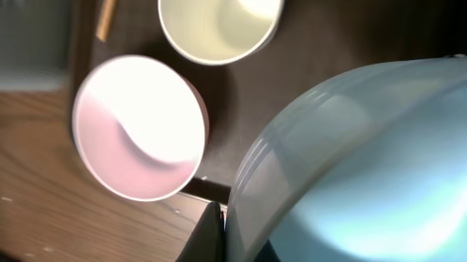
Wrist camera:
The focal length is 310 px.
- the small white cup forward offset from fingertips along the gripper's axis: 19.9 centimetres
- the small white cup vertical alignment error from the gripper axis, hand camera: 5.4 centimetres up
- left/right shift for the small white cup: 0.5 centimetres left
